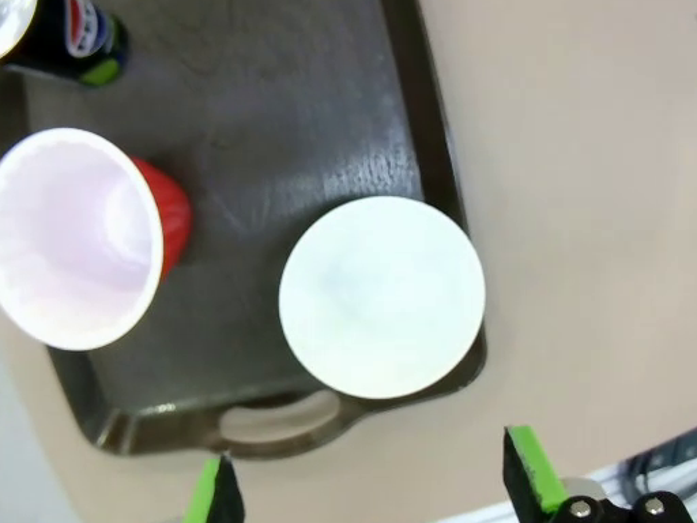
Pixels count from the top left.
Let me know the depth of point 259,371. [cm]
The camera is 32.2 centimeters from point 259,371.
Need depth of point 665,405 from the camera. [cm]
Estimated at 35.3 centimeters.
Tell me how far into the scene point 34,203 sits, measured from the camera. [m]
0.218 meters from the camera.
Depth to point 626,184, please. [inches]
Its depth is about 12.4 inches.
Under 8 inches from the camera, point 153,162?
No.
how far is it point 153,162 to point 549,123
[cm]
Looks like 26.0 centimeters.
